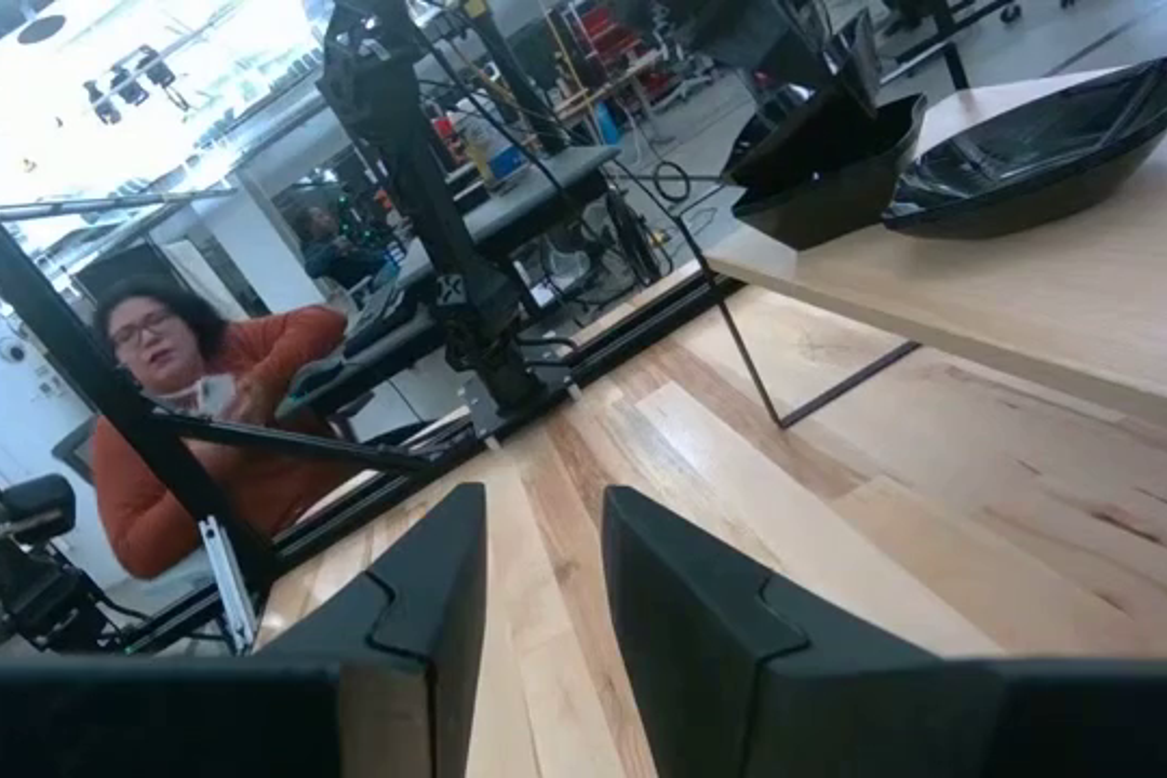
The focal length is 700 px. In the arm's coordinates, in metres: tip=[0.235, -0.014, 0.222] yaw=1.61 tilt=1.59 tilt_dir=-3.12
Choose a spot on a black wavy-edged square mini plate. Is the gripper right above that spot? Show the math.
Black wavy-edged square mini plate: at (1047, 158)
Spot straight below the gripper: below the picture
Error right in the picture ≈ 0.203 m
Error up in the picture ≈ 0.185 m
Picture right, in the arm's axes = (cos(yaw), sin(yaw)) = (cos(1.61), sin(1.61)) = (-0.039, 0.999)
Picture up, in the arm's axes = (-sin(yaw), cos(yaw)) = (-0.999, -0.039)
Move = error right × picture right + error up × picture up = 0.203 × (-0.039, 0.999) + 0.185 × (-0.999, -0.039) = (-0.193, 0.196) m
Target = tip + move = (0.235, -0.014) + (-0.193, 0.196) = (0.042, 0.182) m
Length of the move = √((-0.193)² + 0.196²) = 0.275 m
Lined up (within 0.02 m)? 0.275 ≥ 0.02, so no
